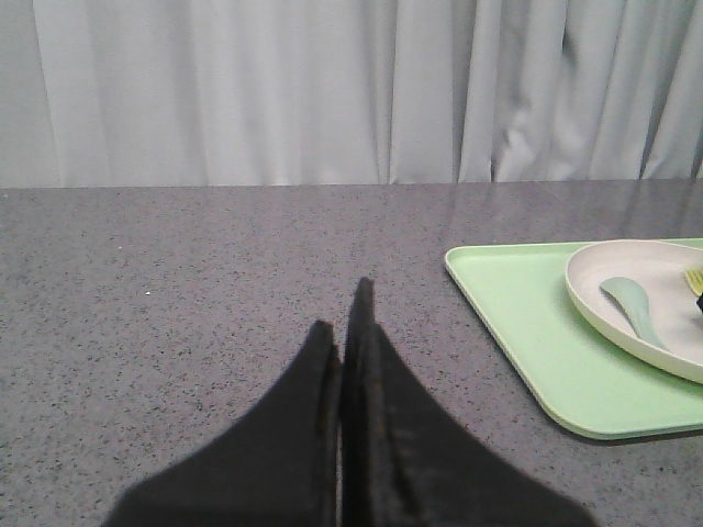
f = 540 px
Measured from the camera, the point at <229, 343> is 43.6 centimeters away.
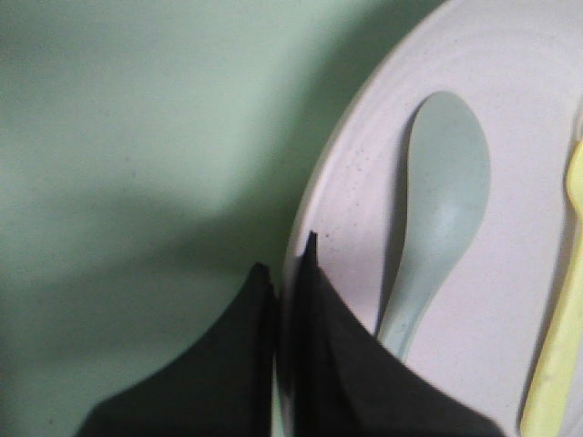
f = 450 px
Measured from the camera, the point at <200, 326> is 13.6 centimeters away.
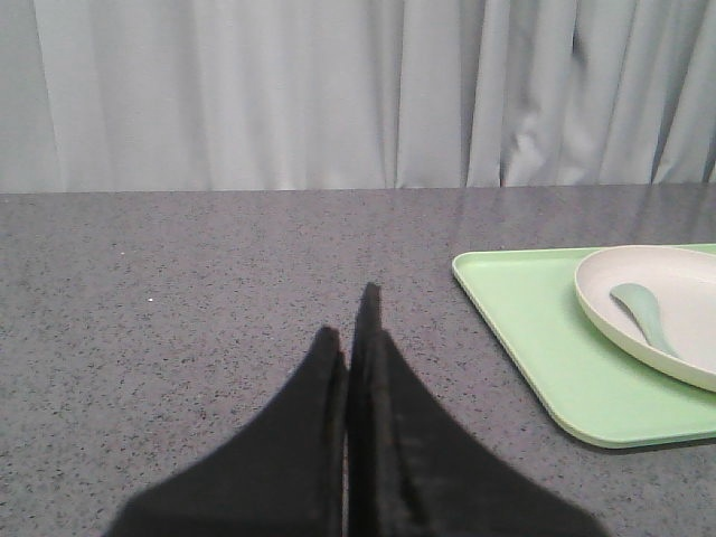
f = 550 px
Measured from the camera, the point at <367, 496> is 7.8 centimeters away.
